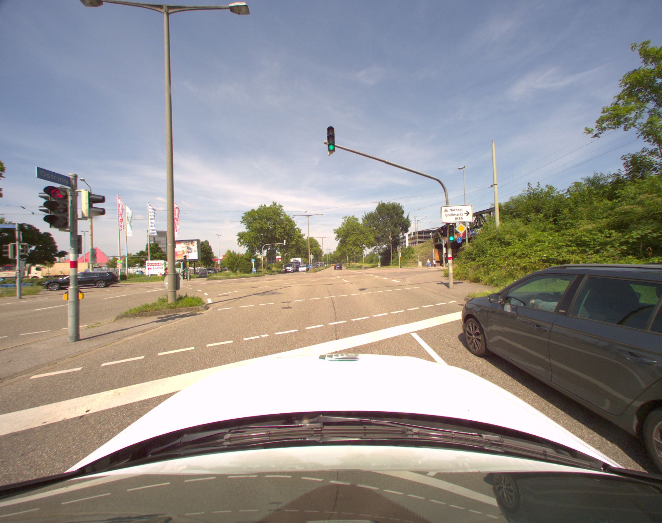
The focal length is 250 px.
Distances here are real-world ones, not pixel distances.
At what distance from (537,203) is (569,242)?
8842 mm

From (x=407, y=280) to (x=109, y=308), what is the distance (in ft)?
53.2

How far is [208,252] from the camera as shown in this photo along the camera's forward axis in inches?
2076

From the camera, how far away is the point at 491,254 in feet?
49.1

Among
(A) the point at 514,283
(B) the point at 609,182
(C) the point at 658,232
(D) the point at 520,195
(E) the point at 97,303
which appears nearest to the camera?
(A) the point at 514,283

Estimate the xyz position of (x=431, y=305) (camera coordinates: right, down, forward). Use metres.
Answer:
(3.21, 1.48, 8.25)

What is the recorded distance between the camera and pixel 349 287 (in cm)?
1444

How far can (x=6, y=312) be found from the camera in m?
9.86

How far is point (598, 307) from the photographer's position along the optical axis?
2322 millimetres

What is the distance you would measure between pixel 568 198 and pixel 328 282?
17.5 meters

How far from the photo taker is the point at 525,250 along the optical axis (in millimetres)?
12486

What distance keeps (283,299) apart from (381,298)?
13.0 ft

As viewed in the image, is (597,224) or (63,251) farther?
(63,251)

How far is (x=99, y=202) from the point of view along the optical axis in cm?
546

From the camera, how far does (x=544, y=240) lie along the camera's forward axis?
1292 centimetres

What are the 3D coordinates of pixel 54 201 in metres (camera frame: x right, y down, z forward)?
(-5.53, -1.13, 4.86)

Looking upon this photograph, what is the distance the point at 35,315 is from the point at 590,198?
82.8 feet

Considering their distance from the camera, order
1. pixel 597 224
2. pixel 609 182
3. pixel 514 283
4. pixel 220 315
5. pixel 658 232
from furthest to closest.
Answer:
pixel 609 182, pixel 597 224, pixel 658 232, pixel 220 315, pixel 514 283

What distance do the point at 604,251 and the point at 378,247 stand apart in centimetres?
5727

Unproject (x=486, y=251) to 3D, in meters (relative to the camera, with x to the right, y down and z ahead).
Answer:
(9.24, -0.53, 15.17)

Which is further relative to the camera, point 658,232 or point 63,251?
point 63,251

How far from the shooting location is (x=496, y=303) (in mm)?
3372

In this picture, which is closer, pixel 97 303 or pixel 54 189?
pixel 54 189
